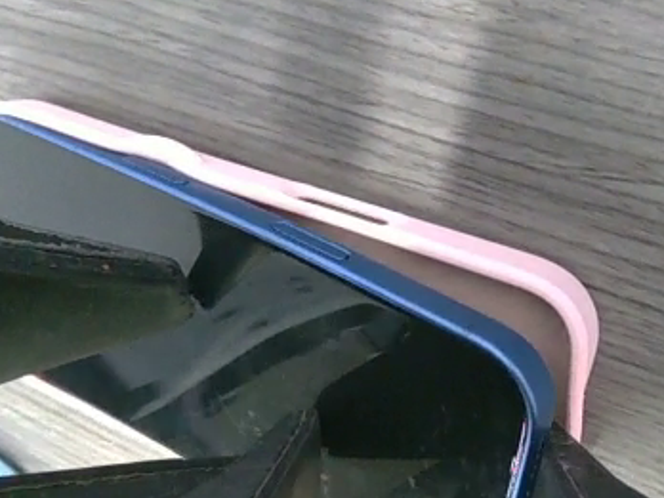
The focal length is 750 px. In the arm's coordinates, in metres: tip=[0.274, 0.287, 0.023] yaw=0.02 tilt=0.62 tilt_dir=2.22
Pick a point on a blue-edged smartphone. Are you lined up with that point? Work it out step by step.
Blue-edged smartphone: at (432, 397)
Where the gripper would land if lowered straight down: (423, 438)
Gap right in the picture ≈ 0.005 m
Gap up in the picture ≈ 0.014 m
Picture right, in the arm's axes = (cos(yaw), sin(yaw)) = (cos(0.02), sin(0.02)) = (1.000, 0.020)
Picture up, in the arm's axes = (-sin(yaw), cos(yaw)) = (-0.020, 1.000)
Move = gap right × picture right + gap up × picture up = 0.005 × (1.000, 0.020) + 0.014 × (-0.020, 1.000) = (0.005, 0.014) m
New position = tip + move = (0.274, 0.287) + (0.005, 0.014) = (0.279, 0.301) m
Distance to move = √(0.005² + 0.014²) = 0.015 m
Lined up (within 0.02 m)? 0.015 < 0.02, so yes
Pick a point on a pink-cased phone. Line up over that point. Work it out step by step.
Pink-cased phone: at (518, 287)
Where the gripper would land if lowered straight down: (423, 438)
Gap right in the picture ≈ 0.017 m
Gap up in the picture ≈ 0.032 m
Picture right, in the arm's axes = (cos(yaw), sin(yaw)) = (cos(0.02), sin(0.02)) = (1.000, 0.020)
Picture up, in the arm's axes = (-sin(yaw), cos(yaw)) = (-0.020, 1.000)
Move = gap right × picture right + gap up × picture up = 0.017 × (1.000, 0.020) + 0.032 × (-0.020, 1.000) = (0.016, 0.032) m
New position = tip + move = (0.274, 0.287) + (0.016, 0.032) = (0.290, 0.319) m
Distance to move = √(0.016² + 0.032²) = 0.036 m
Already lined up (within 0.02 m)? 0.036 ≥ 0.02, so no
